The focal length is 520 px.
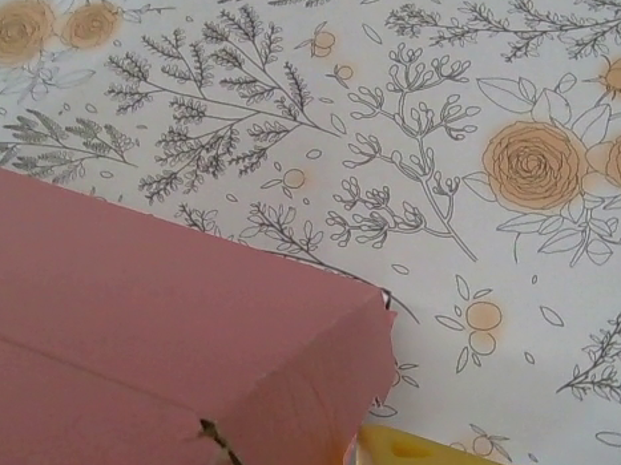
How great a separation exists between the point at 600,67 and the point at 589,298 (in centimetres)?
9.9

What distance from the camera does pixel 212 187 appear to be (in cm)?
22.6

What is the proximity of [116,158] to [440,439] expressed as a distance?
181mm

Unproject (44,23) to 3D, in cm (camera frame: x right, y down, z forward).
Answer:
(-13.7, -10.8, 26.8)

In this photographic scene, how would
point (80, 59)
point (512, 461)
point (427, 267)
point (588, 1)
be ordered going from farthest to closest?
point (80, 59) → point (588, 1) → point (427, 267) → point (512, 461)

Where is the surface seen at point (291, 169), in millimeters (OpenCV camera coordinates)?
(-8, -27, 224)

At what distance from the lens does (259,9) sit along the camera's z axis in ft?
0.83

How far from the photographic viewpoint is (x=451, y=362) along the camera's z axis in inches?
7.51

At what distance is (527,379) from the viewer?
18.5cm

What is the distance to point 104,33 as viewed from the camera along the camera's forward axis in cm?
26.0

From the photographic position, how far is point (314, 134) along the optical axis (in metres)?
0.23

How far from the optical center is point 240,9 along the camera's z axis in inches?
9.97

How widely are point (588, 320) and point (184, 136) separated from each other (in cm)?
18.2

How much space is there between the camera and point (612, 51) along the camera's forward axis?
221mm

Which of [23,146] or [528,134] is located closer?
[528,134]

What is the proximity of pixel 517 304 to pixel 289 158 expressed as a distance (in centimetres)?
10.9

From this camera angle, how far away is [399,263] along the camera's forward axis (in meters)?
0.20

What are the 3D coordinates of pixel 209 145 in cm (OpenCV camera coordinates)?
(-4.5, -3.9, 23.2)

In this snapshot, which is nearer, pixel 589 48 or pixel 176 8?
pixel 589 48

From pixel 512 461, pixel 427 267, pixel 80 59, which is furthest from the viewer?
pixel 80 59

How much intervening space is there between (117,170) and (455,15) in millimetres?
167

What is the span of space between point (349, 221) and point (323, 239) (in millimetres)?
13

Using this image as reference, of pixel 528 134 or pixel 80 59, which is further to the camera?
pixel 80 59
